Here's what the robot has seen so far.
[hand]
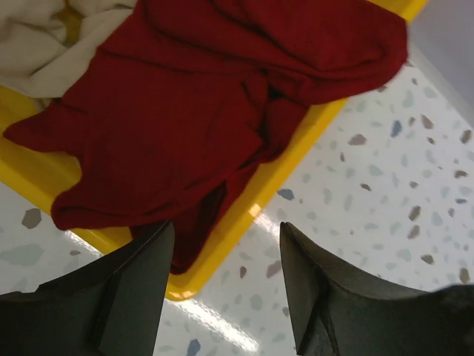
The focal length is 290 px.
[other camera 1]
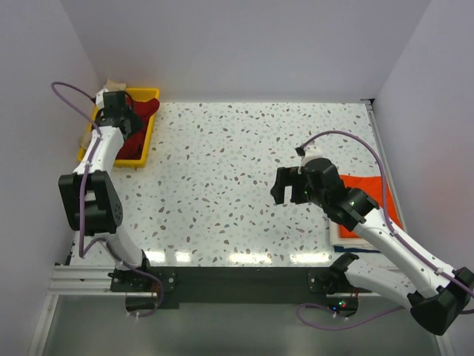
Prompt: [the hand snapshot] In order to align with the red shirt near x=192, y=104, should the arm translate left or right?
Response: left

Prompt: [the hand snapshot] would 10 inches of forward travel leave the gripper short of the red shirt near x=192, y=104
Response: No.

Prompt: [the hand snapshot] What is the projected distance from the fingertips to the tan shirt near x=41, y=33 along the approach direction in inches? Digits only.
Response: 5.8

